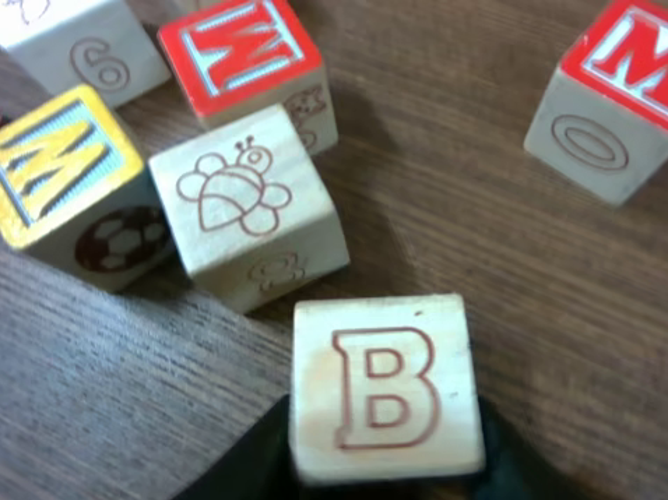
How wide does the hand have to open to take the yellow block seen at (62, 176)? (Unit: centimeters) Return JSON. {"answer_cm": 3.0}
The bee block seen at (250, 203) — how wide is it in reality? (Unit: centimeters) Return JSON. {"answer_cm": 3.0}
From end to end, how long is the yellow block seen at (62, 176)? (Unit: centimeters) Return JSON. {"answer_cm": 4.2}
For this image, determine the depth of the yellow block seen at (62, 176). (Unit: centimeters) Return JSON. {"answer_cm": 9.0}
